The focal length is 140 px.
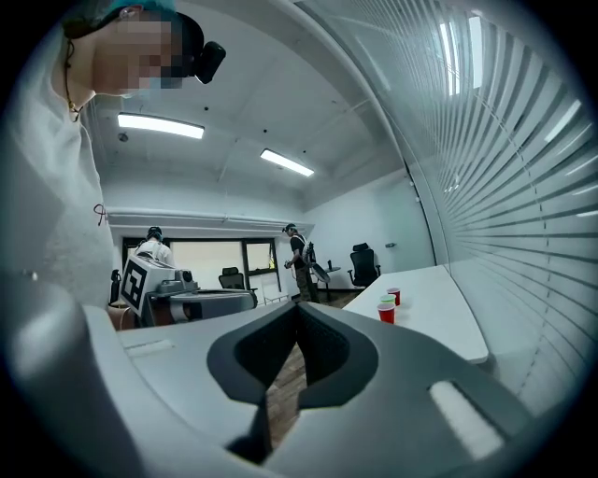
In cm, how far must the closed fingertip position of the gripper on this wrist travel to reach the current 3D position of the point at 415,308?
73.1

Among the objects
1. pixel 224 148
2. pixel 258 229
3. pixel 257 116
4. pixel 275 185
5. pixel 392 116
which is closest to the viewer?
pixel 392 116

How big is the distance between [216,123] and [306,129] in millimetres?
1747

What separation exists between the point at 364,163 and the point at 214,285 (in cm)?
473.9

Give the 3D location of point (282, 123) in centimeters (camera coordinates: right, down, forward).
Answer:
(-32.0, -215.4, 232.0)

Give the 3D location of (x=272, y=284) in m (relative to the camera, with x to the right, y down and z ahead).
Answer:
(-0.635, 1.153, 3.222)

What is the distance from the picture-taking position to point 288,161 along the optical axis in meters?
2.578

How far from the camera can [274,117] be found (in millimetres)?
2145

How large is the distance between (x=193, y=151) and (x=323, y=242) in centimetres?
399.4

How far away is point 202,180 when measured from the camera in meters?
2.832

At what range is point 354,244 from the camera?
3.498m

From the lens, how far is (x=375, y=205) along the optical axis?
3.107 metres

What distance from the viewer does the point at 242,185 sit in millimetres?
3522

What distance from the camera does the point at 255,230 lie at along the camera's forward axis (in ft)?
11.570

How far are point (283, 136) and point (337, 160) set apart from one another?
1767 mm

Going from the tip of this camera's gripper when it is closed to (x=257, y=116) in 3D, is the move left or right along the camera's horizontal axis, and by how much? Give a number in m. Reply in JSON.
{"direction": "left", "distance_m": 0.739}

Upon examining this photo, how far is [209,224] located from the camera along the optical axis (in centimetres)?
269.7

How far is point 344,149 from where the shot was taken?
10.863ft

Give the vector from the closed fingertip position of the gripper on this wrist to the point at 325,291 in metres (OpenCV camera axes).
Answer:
(0.806, 1.663, 4.014)

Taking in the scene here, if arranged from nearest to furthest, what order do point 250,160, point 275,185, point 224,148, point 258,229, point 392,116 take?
1. point 392,116
2. point 224,148
3. point 250,160
4. point 258,229
5. point 275,185

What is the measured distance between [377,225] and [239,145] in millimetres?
3487

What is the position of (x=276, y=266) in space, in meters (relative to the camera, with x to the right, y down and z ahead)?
(-0.686, 0.922, 4.120)

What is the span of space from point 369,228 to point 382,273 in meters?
1.096

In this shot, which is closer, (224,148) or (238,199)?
(224,148)

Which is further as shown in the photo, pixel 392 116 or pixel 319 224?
pixel 319 224

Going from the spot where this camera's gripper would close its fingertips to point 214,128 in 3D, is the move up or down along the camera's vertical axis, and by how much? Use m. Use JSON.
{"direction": "up", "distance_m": 1.847}

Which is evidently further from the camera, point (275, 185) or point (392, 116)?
point (275, 185)
